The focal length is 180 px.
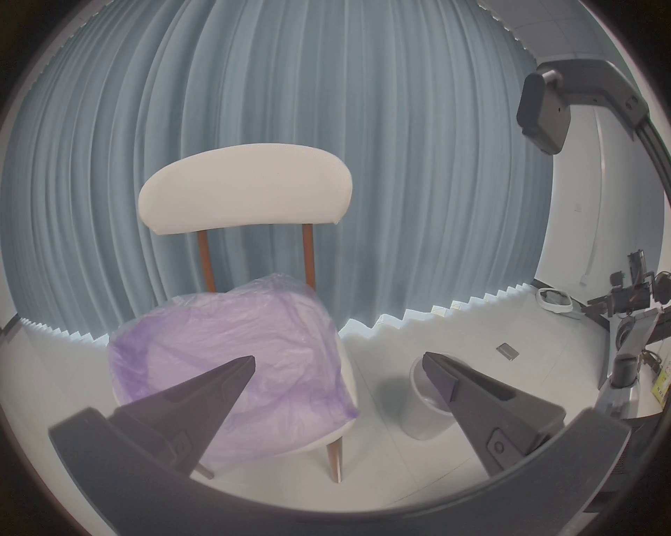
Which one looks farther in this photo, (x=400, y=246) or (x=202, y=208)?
(x=400, y=246)

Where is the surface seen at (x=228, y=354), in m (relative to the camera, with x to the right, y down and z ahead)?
(-0.166, 0.135, 0.242)

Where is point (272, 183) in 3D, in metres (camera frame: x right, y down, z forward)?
(-0.137, -0.186, 0.361)

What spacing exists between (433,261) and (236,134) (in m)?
1.076

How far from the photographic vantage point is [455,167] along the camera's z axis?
0.737 metres

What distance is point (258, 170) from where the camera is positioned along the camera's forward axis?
1.159ft

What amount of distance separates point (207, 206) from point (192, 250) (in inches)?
12.01

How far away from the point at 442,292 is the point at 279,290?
1.061 m

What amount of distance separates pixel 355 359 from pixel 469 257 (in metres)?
0.935

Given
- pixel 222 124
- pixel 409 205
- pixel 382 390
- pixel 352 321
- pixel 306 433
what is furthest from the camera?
pixel 352 321

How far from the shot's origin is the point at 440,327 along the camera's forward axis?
974 millimetres

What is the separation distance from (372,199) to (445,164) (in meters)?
0.463

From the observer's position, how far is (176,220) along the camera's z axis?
33.5cm

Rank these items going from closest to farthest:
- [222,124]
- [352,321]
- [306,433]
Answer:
[306,433] < [222,124] < [352,321]

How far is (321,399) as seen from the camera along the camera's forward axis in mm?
188

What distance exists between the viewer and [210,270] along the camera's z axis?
1.455 feet

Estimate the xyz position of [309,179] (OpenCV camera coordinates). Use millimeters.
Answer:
(-53, -188, 355)

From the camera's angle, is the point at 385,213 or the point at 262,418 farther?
the point at 385,213

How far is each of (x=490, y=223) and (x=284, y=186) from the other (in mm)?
1258

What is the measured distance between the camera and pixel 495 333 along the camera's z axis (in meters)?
0.896

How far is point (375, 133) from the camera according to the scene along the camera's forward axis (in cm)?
60.4

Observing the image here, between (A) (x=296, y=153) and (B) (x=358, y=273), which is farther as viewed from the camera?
(B) (x=358, y=273)

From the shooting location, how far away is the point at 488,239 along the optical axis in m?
0.971
